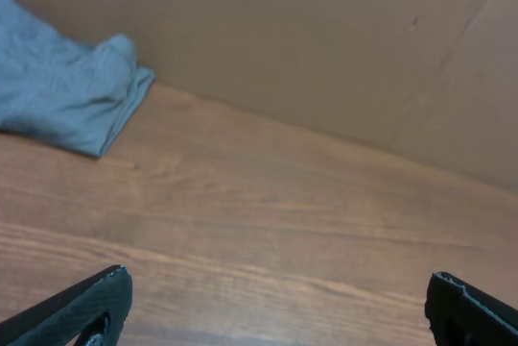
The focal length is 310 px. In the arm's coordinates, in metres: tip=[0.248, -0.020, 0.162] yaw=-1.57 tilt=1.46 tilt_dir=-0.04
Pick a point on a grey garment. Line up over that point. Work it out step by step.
Grey garment: at (59, 87)
Going straight down, the gripper lands: below the picture
Gap right in the picture ≈ -0.237 m
Gap up in the picture ≈ 0.304 m
Picture right, in the arm's axes = (cos(yaw), sin(yaw)) = (cos(-1.57), sin(-1.57)) = (0.001, -1.000)
Picture up, in the arm's axes = (-sin(yaw), cos(yaw)) = (1.000, 0.001)
Move = gap right × picture right + gap up × picture up = -0.237 × (0.001, -1.000) + 0.304 × (1.000, 0.001) = (0.304, 0.237) m
New position = tip + move = (0.248, -0.020) + (0.304, 0.237) = (0.552, 0.217) m
Length of the move = √(0.304² + 0.237²) = 0.385 m
Lined up already (within 0.02 m)? 0.385 ≥ 0.02, so no
